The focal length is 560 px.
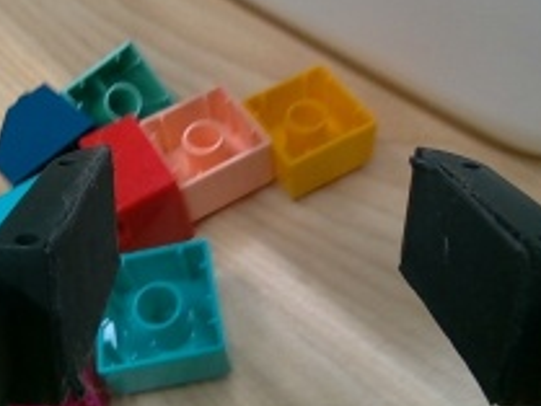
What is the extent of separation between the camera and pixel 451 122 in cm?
20.1

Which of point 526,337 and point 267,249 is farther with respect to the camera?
point 267,249

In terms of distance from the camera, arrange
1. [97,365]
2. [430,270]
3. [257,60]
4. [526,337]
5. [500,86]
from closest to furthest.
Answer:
[526,337], [430,270], [97,365], [500,86], [257,60]

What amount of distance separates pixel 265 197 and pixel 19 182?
7.7 cm

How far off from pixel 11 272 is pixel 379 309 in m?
0.116

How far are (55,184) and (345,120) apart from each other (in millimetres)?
115

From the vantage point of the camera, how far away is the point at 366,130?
0.172 m

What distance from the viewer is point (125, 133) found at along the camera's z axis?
16.4cm

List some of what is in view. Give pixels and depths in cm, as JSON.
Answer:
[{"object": "teal brick", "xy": [161, 314], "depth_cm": 15.0}]

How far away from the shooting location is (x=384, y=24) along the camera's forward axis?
0.183 m

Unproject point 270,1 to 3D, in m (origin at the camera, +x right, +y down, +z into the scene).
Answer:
(0.000, -0.080, 0.220)

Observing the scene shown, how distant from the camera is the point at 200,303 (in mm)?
148

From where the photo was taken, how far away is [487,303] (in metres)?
0.084

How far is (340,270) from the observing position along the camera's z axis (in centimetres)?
17.2

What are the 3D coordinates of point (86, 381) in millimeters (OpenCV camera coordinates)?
(-46, 44, 138)

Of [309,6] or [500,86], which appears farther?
[309,6]

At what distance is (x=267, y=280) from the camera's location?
171 millimetres

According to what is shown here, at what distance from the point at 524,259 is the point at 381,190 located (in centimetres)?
11.1
